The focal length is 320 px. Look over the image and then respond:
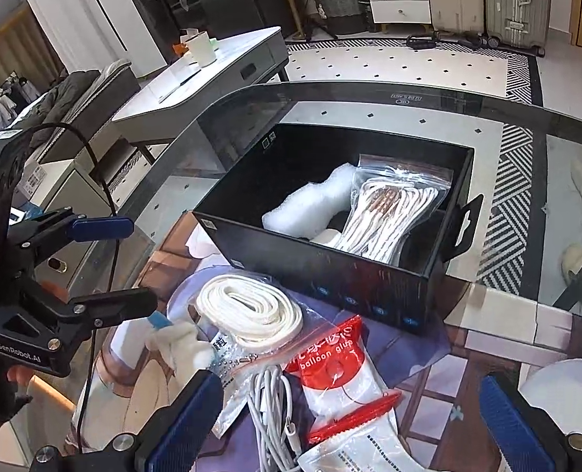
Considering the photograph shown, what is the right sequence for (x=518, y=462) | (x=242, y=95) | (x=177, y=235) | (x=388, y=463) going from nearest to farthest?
(x=518, y=462) < (x=388, y=463) < (x=177, y=235) < (x=242, y=95)

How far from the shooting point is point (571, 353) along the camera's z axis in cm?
14.7

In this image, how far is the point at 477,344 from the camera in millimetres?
181

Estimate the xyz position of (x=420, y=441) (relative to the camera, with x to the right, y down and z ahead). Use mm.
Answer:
(77, 126, 158)

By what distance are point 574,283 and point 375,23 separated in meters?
1.866

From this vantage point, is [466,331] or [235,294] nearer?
[466,331]

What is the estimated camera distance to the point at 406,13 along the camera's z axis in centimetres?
144.1

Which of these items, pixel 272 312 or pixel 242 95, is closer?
pixel 272 312

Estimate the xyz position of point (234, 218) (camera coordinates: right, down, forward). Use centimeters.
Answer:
(-4.7, -1.5, 26.8)

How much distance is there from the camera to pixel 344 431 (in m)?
0.168

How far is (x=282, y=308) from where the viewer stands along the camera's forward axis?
23.2 centimetres

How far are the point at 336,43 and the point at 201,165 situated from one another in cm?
163.5

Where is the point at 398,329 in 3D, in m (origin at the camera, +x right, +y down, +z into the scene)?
(0.074, 0.064, 0.208)

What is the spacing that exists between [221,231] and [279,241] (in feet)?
0.191

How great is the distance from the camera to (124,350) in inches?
11.20

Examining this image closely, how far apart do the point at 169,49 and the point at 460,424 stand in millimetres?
3222

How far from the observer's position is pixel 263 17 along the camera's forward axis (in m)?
1.833

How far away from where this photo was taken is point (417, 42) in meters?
1.401

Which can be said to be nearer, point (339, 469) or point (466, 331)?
point (339, 469)

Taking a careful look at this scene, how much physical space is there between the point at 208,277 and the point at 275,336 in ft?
0.365

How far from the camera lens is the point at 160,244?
0.355 meters

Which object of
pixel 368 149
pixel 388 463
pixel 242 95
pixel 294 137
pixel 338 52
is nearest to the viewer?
pixel 388 463

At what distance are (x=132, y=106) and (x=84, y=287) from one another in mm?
1036
